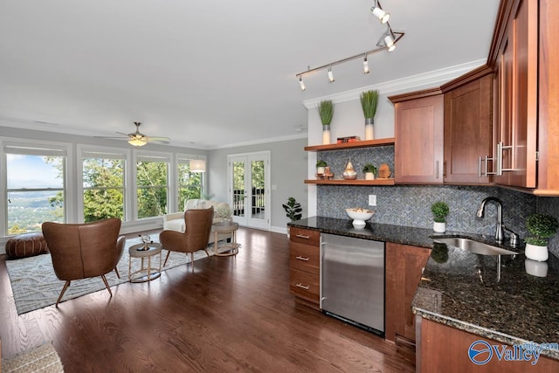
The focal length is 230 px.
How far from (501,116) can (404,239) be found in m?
1.10

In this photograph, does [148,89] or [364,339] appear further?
[148,89]

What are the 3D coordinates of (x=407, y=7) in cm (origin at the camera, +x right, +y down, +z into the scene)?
(84, -118, 155)

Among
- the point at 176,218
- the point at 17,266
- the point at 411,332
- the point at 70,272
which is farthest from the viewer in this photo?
the point at 176,218

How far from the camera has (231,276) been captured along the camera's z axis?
348 centimetres

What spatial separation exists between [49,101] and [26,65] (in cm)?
137

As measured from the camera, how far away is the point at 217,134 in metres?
5.91

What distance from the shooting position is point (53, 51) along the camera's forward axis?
6.86 ft

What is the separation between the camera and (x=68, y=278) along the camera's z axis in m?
2.70

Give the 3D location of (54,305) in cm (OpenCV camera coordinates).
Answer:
(-256, 135, 268)

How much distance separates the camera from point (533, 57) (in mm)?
885

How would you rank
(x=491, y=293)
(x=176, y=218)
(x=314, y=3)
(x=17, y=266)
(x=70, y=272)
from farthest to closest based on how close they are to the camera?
(x=176, y=218), (x=17, y=266), (x=70, y=272), (x=314, y=3), (x=491, y=293)

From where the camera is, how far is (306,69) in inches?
95.3

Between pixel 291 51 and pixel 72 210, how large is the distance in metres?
6.04

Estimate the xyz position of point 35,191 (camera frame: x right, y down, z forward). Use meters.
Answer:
(-5.12, 0.11, 4.92)

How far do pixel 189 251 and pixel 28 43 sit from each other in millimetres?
2870

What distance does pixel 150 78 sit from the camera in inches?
103

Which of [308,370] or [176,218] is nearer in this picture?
[308,370]

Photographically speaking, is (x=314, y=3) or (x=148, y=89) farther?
(x=148, y=89)

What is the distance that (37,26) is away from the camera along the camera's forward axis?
68.6 inches

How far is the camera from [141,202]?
6.55 metres

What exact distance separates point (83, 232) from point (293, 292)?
2.49 metres

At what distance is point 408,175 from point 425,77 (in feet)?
3.72
